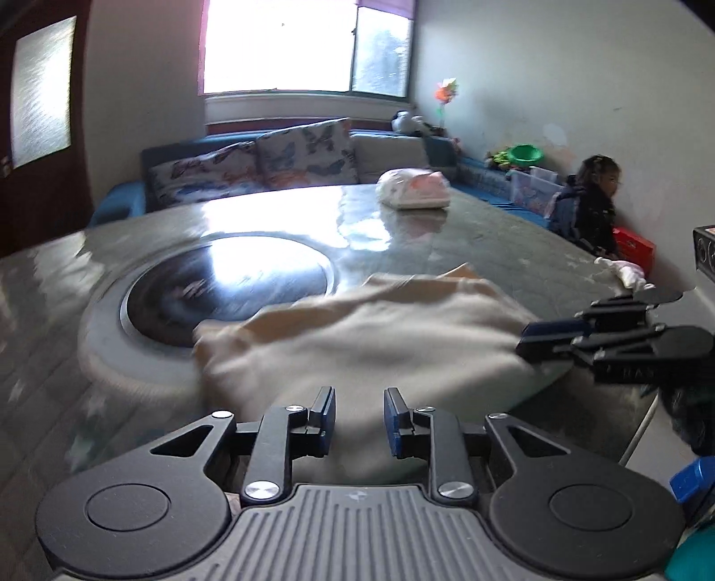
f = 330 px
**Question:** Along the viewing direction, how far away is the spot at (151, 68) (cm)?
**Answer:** About 121.0 centimetres.

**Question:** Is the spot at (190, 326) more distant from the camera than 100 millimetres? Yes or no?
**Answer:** Yes.

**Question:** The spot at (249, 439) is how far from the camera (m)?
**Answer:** About 0.090 metres.

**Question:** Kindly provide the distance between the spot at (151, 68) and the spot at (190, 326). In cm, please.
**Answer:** About 199.0 centimetres.

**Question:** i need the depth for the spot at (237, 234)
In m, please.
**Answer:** About 0.436 metres.

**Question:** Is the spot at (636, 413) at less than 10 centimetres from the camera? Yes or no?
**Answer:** No.

